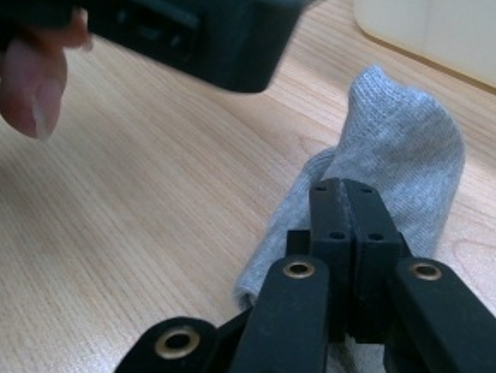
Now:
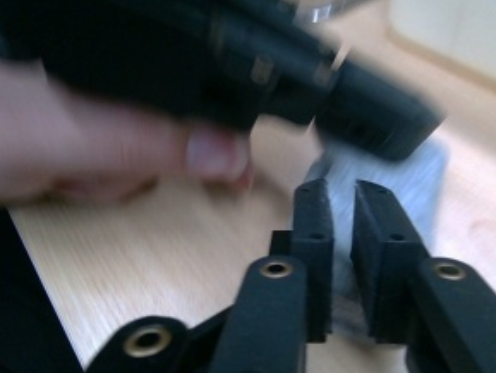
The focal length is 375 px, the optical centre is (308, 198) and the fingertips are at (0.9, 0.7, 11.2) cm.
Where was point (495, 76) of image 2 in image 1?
[473, 70]
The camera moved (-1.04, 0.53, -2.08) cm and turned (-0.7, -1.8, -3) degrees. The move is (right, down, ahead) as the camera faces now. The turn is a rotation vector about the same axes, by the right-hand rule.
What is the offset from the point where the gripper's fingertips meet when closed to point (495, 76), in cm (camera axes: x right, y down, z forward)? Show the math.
Same point in image 1: (473, 70)
Lens distortion: small
Corrected for the turn = (473, 70) rotated by (0.7, 1.8, 3) degrees = (495, 72)
Shift in y = 72 - 76 = -4 px, too small to triangulate
Depth by eye: about 18.9 cm
Right of the camera = (x - centre x) * depth / focal length = (495 - 308) * 18.9 / 375 = 9.4 cm
Down from the camera = (y - centre y) * depth / focal length = (76 - 198) * 18.9 / 375 = -6.1 cm
From the fingertips = (right, down, depth) - fingertips = (9.4, -6.1, 18.9) - (0.9, 0.7, 11.2) = (8.5, -6.8, 7.7) cm
Between the fingers? no
